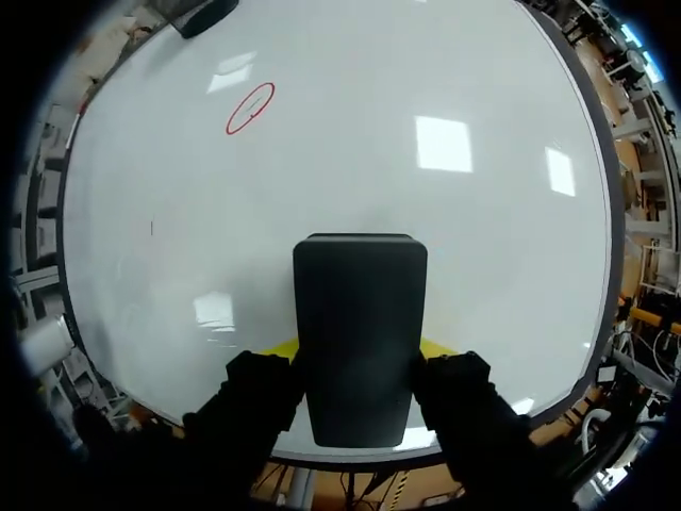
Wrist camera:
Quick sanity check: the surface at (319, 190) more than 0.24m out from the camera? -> no
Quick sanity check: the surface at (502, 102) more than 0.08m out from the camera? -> yes
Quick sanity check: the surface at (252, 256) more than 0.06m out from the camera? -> yes
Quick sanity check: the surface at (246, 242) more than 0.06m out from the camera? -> yes
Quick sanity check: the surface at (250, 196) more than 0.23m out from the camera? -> no
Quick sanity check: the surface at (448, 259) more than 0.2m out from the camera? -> no
